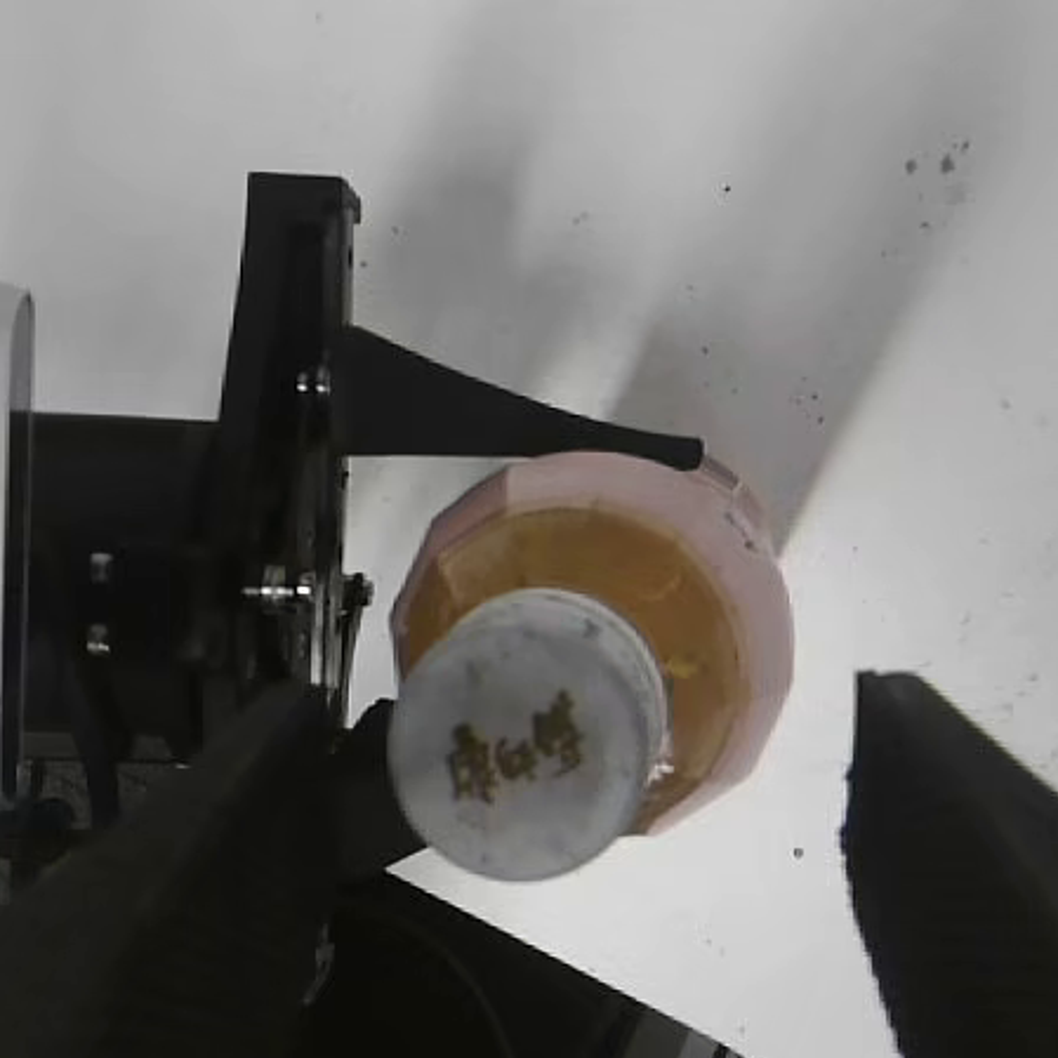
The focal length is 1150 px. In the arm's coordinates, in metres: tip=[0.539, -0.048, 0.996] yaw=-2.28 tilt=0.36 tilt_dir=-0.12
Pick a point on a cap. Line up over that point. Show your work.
Cap: pixel (531, 734)
Going straight down, the gripper lands at: (593, 763)
Error right in the picture ≈ -0.005 m
Error up in the picture ≈ 0.003 m
Picture right, in the arm's axes = (cos(yaw), sin(yaw)) = (cos(-2.28), sin(-2.28)) = (-0.651, -0.759)
Picture up, in the arm's axes = (-sin(yaw), cos(yaw)) = (0.759, -0.651)
Move = error right · picture right + error up · picture up = -0.005 · (-0.651, -0.759) + 0.003 · (0.759, -0.651) = (0.006, 0.002) m
Target = tip + move = (0.539, -0.048) + (0.006, 0.002) = (0.545, -0.046) m
Length of the move = √(0.006² + 0.002²) = 0.006 m
Lined up already (within 0.02 m)? 0.006 < 0.02, so yes
